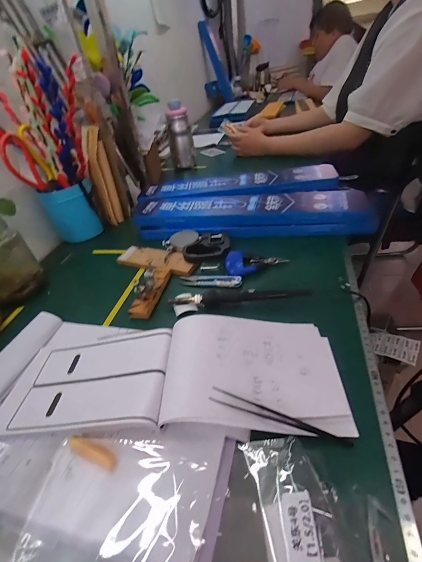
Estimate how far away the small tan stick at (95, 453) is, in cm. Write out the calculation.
Opposite edges: (68, 439), (117, 463)
True size across the line of sight ≈ 5.1 cm
Apparent size = √((117 − 68)² + (463 − 439)²) = 55 px
Focal length ≈ 290 px
Depth = focal length × true size ÷ apparent size = 290 × 5.1 ÷ 55 = 26.9 cm
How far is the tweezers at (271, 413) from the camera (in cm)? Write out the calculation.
Opposite edges: (213, 389), (352, 441)
True size across the line of sight ≈ 13.8 cm
Apparent size = √((352 − 213)² + (441 − 389)²) = 148 px
Depth = focal length × true size ÷ apparent size = 290 × 13.8 ÷ 148 = 27.0 cm
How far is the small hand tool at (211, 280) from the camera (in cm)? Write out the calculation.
Opposite edges: (180, 280), (242, 282)
True size across the line of sight ≈ 9.9 cm
Apparent size = √((242 − 180)² + (282 − 280)²) = 62 px
Depth = focal length × true size ÷ apparent size = 290 × 9.9 ÷ 62 = 46.3 cm
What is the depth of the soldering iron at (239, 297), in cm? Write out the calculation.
Opposite edges: (169, 302), (311, 292)
True size across the line of sight ≈ 20.2 cm
Apparent size = √((311 − 169)² + (302 − 292)²) = 142 px
Depth = focal length × true size ÷ apparent size = 290 × 20.2 ÷ 142 = 41.3 cm
